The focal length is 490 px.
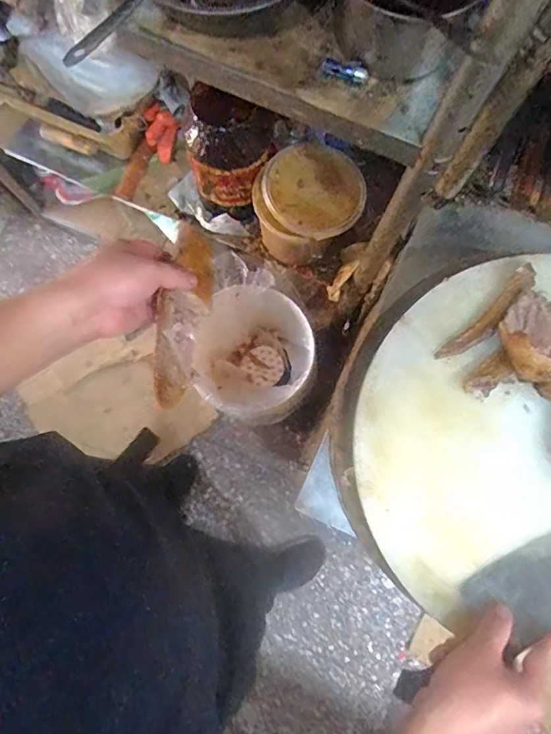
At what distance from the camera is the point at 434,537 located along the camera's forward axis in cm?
54.1

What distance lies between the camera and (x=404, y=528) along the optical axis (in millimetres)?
541

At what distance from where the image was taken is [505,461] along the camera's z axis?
567 millimetres

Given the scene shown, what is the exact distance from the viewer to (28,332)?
42.2 cm

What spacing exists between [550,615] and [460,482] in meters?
0.151

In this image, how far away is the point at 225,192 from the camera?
852 millimetres

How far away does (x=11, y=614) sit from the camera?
42.1 cm

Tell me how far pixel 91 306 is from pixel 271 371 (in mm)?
866

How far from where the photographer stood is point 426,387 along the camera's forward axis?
566 mm

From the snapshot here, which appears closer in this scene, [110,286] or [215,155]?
[110,286]

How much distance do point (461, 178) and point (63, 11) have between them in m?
0.510

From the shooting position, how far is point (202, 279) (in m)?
0.563

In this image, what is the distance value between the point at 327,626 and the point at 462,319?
1072 millimetres

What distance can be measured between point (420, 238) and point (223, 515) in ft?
3.156

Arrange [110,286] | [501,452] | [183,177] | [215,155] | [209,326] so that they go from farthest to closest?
[209,326] → [183,177] → [215,155] → [501,452] → [110,286]

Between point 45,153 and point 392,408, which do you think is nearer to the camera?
point 392,408

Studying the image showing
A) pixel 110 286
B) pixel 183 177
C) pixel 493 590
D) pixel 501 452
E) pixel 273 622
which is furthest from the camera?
pixel 273 622

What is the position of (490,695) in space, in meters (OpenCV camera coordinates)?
(0.185, 0.284, 0.424)

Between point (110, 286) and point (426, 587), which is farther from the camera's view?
point (426, 587)

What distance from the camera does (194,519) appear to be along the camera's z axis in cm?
136.1

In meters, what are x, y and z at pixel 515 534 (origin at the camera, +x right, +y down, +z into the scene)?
(0.267, 0.185, 0.544)

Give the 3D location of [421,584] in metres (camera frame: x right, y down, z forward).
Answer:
(0.157, 0.233, 0.527)

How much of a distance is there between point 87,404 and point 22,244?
52.7 centimetres
